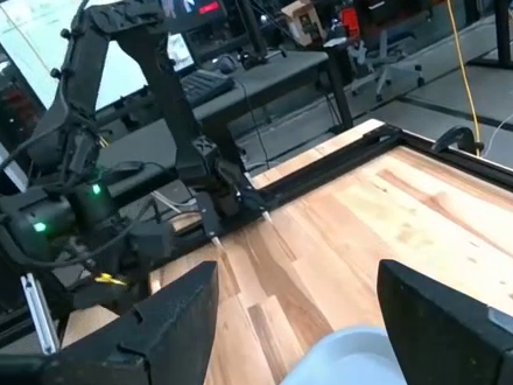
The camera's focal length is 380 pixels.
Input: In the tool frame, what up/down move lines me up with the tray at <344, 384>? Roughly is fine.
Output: down: 25cm
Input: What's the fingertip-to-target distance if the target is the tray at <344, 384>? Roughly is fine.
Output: roughly 33cm
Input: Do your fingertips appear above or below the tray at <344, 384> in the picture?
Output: above
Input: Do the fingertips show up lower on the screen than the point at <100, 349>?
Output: no
